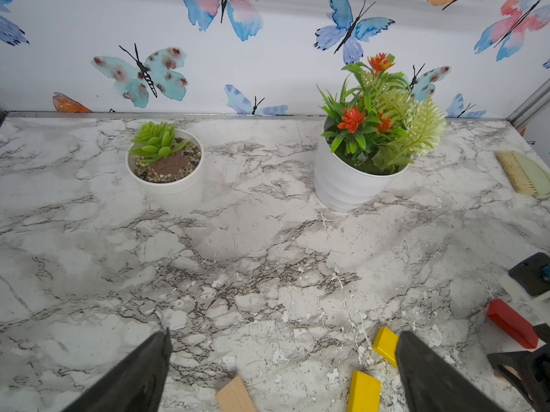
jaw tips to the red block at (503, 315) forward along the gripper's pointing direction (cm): 17
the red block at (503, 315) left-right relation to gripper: right
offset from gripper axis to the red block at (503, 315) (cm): 32 right, then 19 down
